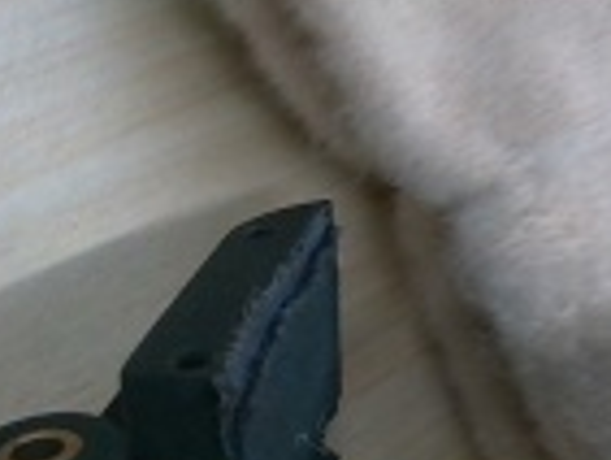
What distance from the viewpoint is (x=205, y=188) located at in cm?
11.8

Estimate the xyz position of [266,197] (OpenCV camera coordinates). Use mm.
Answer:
(-4, -4, 120)

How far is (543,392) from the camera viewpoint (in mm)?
96

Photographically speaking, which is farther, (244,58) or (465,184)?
(244,58)

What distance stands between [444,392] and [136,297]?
0.04 metres

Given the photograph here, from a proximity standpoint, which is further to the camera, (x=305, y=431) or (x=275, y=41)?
(x=275, y=41)

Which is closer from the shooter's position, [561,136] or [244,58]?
[561,136]

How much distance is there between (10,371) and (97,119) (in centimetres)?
3.0

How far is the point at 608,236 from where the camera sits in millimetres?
94

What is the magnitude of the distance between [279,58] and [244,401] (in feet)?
0.16

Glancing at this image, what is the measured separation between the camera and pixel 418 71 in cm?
9.6

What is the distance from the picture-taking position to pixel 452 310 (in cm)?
11.7

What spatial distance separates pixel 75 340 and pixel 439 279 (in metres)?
0.04

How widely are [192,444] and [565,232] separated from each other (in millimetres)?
44

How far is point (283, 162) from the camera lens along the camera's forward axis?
0.399 ft

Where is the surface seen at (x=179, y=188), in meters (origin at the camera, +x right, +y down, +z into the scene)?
(-0.014, -0.005, 0.117)

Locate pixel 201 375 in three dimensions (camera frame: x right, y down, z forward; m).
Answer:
(-0.007, 0.010, 0.068)

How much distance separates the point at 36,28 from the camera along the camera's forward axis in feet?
0.38

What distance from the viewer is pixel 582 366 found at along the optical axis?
93 mm

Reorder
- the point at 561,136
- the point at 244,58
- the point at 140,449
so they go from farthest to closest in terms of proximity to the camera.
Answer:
1. the point at 244,58
2. the point at 561,136
3. the point at 140,449

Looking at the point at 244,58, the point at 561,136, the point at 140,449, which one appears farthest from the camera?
the point at 244,58

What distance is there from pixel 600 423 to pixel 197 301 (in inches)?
1.71

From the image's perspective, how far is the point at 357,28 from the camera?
0.10 meters
